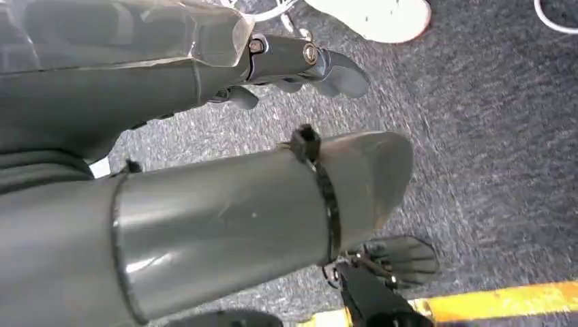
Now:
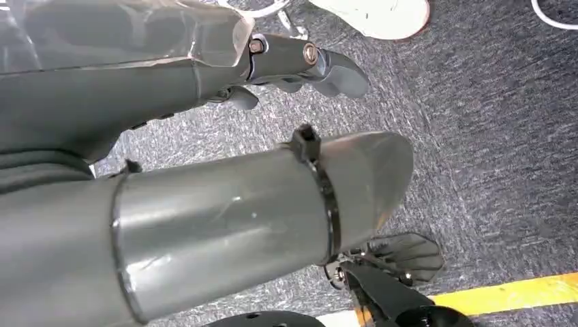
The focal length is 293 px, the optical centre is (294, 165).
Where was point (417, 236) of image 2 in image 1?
[414, 240]
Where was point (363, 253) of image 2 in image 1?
[359, 255]
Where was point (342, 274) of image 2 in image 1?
[337, 275]
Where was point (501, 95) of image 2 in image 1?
[501, 99]
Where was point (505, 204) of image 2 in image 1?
[502, 210]
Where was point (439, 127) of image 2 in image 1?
[438, 131]
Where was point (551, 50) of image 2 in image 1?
[553, 54]
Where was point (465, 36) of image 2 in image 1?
[466, 40]
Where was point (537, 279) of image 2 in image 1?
[532, 286]
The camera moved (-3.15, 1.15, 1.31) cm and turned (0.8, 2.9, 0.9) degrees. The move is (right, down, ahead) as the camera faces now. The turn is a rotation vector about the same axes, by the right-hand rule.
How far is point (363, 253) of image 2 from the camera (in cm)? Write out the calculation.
Same point in image 1: (359, 255)
Lens distortion: small
With the camera's turn undone = (359, 255) rotated by (-0.8, -2.9, -0.9) degrees = (345, 258)
Parallax in x = 345 - 363 = -18 px
Pixels from centre = 345 - 294 = 51 px
Depth = (focal length × move right - pixels from centre × move ahead) / parallax = (293 × (-3.15) - 51 × 1.31) / (-18) = (-922.95 - 66.81) / (-18) = -989.76 / (-18) = 55.0 cm
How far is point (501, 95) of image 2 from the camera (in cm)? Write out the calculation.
Same point in image 1: (501, 99)
Lens distortion: small
With the camera's turn undone = (501, 99) rotated by (-0.8, -2.9, -0.9) degrees = (478, 102)
Parallax in x = 478 - 501 = -23 px
Pixels from centre = 478 - 294 = 184 px
Depth = (focal length × move right - pixels from centre × move ahead) / parallax = (293 × (-3.15) - 184 × 1.31) / (-23) = (-922.95 - 241.04) / (-23) = -1163.99 / (-23) = 50.6 cm
